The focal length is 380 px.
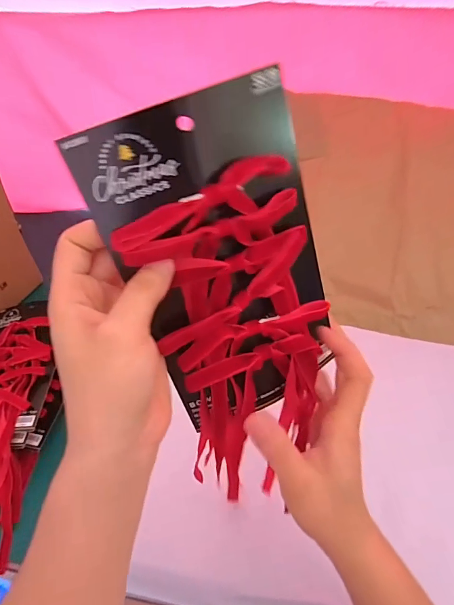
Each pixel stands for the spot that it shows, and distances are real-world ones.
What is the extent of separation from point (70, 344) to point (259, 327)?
11.1 cm

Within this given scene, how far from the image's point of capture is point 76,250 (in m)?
0.210

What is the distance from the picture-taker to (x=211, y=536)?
1.195 feet

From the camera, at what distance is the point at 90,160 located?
188 mm

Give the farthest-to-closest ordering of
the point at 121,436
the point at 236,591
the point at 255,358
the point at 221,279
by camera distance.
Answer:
the point at 236,591 → the point at 255,358 → the point at 221,279 → the point at 121,436

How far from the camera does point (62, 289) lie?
200 mm

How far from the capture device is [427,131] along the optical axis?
56.5cm

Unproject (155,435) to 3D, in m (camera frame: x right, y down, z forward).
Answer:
(-0.038, 0.072, 0.205)

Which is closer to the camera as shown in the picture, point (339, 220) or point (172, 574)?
point (172, 574)

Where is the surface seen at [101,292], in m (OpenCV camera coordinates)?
(-0.070, -0.006, 0.213)

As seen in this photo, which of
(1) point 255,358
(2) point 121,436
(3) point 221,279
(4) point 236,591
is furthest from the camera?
(4) point 236,591

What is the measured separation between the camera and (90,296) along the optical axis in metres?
0.204

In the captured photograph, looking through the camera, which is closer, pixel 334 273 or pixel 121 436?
pixel 121 436

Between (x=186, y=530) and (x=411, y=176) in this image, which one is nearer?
(x=186, y=530)

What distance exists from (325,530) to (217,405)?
106 mm

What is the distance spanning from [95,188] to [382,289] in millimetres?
480

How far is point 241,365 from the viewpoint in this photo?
0.799 ft

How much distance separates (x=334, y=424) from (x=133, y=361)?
14.7 centimetres

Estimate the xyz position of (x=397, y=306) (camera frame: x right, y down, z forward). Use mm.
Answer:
(252, 7, 565)

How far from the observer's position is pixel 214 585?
35.4 cm

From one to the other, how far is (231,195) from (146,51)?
53.7 centimetres

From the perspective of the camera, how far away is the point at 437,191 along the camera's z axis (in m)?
0.558

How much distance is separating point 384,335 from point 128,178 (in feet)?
1.483
